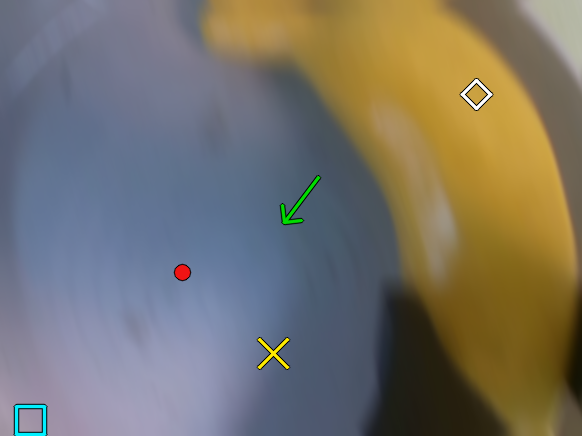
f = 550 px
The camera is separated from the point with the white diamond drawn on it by eleven centimetres.
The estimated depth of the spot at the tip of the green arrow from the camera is fifteen centimetres.
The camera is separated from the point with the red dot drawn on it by sixteen centimetres.
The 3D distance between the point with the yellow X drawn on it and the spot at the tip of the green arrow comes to four centimetres.
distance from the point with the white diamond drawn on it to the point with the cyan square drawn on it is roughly fifteen centimetres
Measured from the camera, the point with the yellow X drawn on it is sixteen centimetres away.
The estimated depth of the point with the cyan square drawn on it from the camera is sixteen centimetres.
